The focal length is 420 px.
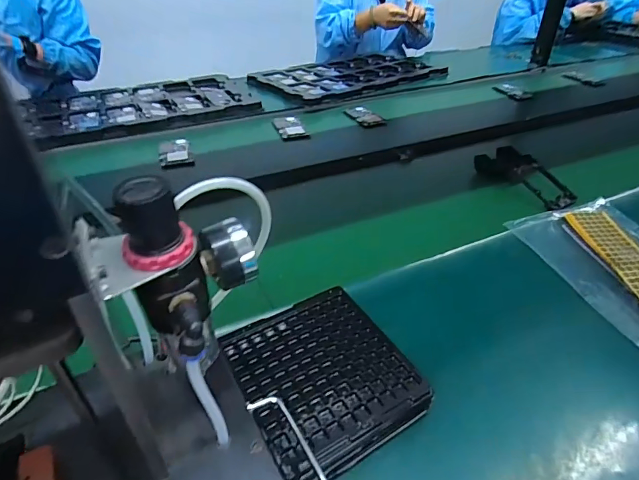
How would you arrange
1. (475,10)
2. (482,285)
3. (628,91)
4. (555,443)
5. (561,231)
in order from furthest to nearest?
(475,10) > (628,91) > (561,231) > (482,285) > (555,443)

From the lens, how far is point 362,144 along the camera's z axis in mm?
1040

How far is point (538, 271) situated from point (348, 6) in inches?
51.72

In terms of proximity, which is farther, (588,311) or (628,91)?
(628,91)

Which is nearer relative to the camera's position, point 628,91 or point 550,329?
point 550,329

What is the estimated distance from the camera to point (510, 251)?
0.620m

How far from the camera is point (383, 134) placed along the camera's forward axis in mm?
1045

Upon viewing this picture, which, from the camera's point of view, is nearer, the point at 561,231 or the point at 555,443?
the point at 555,443

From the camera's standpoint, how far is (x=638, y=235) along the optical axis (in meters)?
0.630

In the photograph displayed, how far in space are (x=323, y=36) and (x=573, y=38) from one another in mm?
1148

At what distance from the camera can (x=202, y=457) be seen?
0.278 metres

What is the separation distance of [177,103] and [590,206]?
923 mm

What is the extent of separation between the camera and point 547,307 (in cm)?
54.6

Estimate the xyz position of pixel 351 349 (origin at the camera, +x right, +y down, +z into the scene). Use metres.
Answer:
(0.033, 0.111, 0.429)

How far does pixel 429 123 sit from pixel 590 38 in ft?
4.024

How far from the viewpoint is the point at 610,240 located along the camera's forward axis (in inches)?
24.08

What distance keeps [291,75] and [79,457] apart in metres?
1.200

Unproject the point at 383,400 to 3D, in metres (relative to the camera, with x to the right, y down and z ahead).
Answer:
(0.059, 0.147, 0.388)

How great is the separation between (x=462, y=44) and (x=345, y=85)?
1.671m

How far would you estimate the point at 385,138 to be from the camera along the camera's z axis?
41.16 inches

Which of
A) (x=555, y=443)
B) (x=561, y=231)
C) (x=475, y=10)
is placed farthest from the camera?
(x=475, y=10)

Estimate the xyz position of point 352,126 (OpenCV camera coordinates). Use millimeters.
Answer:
(78, -269, 1006)

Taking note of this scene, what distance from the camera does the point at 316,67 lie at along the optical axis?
4.525 feet
